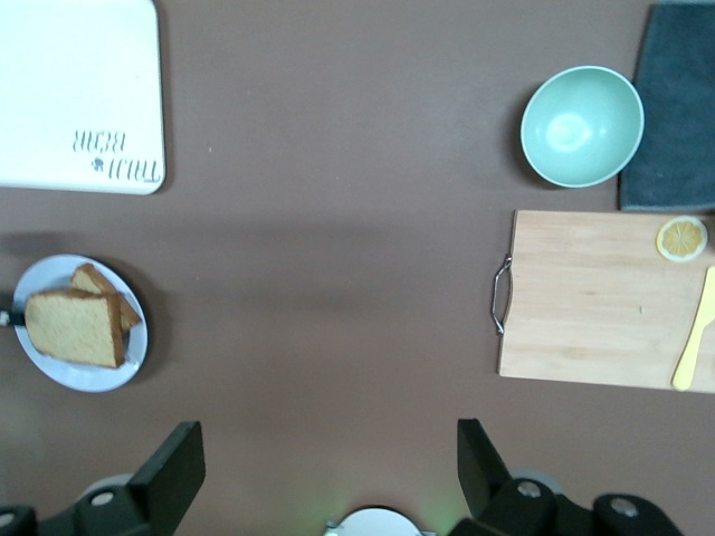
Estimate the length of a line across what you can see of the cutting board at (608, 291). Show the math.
Actual span ≈ 23.5 cm
Edges: (601, 383), (614, 214)
Span in the image = √((614 - 601)² + (383 - 214)²) = 169 px
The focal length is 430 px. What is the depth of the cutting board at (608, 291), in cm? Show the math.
Distance = focal length · actual span / span in the image = 430 · 23.5 / 169 = 59.8 cm
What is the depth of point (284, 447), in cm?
70.0
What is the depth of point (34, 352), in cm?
68.7
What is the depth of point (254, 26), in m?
0.558
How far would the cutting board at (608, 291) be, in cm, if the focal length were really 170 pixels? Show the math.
Distance = focal length · actual span / span in the image = 170 · 23.5 / 169 = 23.6 cm
